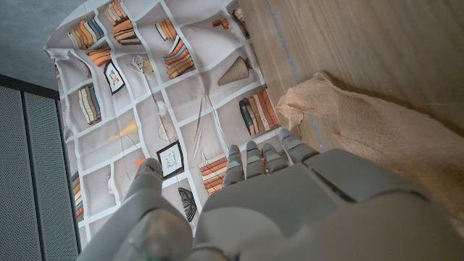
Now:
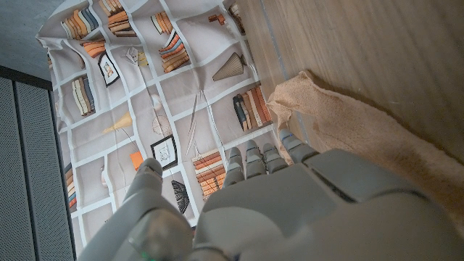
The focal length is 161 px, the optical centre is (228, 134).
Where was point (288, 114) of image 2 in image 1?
[300, 118]
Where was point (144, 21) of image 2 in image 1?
[148, 28]
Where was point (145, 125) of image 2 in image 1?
[151, 132]
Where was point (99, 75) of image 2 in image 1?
[105, 83]
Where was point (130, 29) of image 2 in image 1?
[134, 37]
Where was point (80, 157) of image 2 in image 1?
[86, 166]
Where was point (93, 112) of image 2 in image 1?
[100, 120]
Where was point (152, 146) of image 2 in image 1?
[158, 152]
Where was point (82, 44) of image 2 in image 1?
[88, 53]
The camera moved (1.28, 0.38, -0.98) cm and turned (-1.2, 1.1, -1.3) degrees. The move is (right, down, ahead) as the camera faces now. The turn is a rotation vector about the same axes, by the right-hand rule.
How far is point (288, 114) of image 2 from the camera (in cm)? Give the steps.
In image 1: (300, 118)
Lens distortion: small
Corrected for the turn = (300, 118) rotated by (1.2, -1.1, 1.3) degrees = (297, 116)
Shift in x = 297 - 288 = 9 px, too small to triangulate
Estimated depth: about 33.1 cm
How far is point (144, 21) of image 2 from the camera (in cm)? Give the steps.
In image 1: (148, 28)
Lens distortion: small, but non-square pixels can throw off triangulation
Estimated depth: about 67.7 cm
